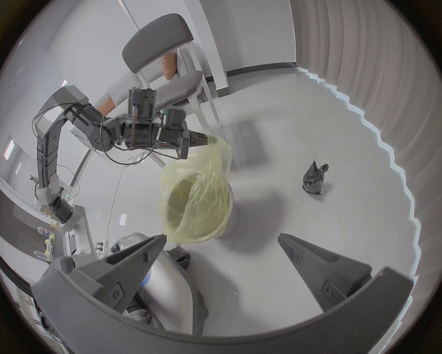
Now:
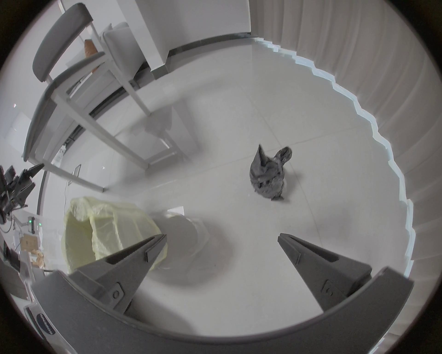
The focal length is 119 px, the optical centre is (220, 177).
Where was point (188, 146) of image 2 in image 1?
[257, 156]
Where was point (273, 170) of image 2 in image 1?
[318, 175]
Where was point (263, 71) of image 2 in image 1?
[308, 105]
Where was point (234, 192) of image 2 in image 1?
[289, 190]
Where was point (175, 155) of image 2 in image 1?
[247, 161]
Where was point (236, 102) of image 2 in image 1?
[290, 130]
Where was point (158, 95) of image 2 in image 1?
[225, 112]
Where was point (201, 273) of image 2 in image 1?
[262, 242]
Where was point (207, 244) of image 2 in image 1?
[269, 221]
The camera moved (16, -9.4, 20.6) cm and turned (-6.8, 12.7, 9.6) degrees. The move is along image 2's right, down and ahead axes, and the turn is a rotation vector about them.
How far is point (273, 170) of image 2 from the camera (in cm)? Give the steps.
Match in image 1: (318, 175)
Lens distortion: too large to triangulate
Depth ≈ 21.9 cm
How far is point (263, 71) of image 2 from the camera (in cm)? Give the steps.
Match in image 1: (308, 105)
Lens distortion: too large to triangulate
Depth ≈ 60.0 cm
